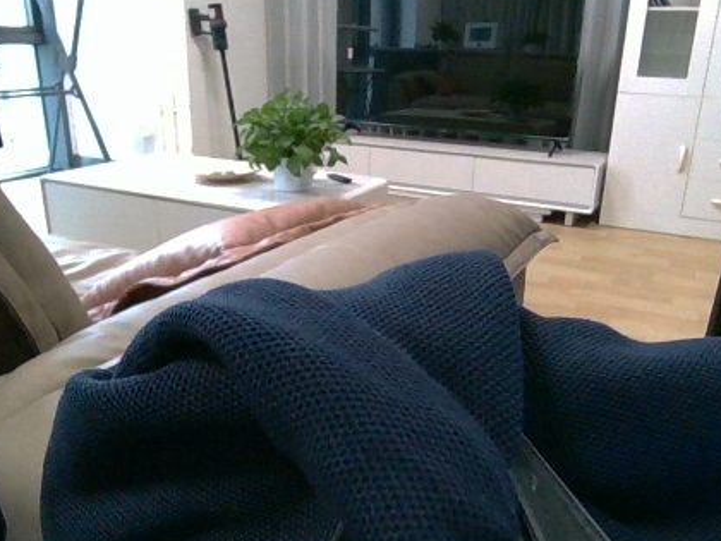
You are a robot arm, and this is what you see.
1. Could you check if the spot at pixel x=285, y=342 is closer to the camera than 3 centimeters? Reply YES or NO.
NO
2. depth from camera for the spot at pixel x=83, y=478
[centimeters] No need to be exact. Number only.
10
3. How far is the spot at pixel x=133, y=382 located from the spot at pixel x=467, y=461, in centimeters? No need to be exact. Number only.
5
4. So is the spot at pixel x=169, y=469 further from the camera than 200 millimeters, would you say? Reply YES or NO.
NO
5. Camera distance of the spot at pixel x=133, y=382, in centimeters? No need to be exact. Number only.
9
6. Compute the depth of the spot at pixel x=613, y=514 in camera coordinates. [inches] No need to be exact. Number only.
4
